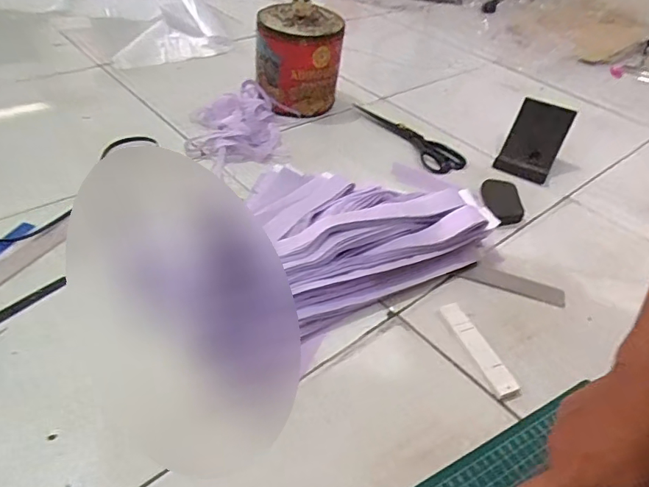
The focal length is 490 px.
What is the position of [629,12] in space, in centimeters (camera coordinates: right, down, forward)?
(94.6, -71.5, 151.1)

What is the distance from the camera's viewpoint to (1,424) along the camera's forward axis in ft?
1.33

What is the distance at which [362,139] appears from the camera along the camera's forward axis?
829 millimetres

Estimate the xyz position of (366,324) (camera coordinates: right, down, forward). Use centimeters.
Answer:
(4.6, 8.8, 53.3)

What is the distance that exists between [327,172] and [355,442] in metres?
0.41

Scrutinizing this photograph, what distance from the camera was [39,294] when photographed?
509 millimetres

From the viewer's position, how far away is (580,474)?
0.33m

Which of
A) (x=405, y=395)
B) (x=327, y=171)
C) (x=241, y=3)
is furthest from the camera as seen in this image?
(x=241, y=3)

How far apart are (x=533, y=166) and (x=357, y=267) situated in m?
0.42

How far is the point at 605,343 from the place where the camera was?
0.53m

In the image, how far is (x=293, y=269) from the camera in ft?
1.73

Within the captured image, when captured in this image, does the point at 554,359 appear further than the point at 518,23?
No

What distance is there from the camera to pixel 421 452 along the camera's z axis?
42.8 centimetres

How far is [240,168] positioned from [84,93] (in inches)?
12.88

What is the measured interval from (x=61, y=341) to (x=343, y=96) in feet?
2.15

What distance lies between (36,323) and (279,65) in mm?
538

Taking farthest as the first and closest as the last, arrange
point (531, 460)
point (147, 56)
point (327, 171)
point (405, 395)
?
1. point (147, 56)
2. point (327, 171)
3. point (405, 395)
4. point (531, 460)

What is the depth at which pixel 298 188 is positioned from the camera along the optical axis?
0.69 metres

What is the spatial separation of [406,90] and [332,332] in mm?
657

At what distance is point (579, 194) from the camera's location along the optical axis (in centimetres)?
76.7

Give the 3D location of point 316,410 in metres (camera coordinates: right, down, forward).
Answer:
(-0.007, 0.152, 0.443)

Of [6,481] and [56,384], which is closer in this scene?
[6,481]

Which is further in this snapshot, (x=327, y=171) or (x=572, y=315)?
(x=327, y=171)
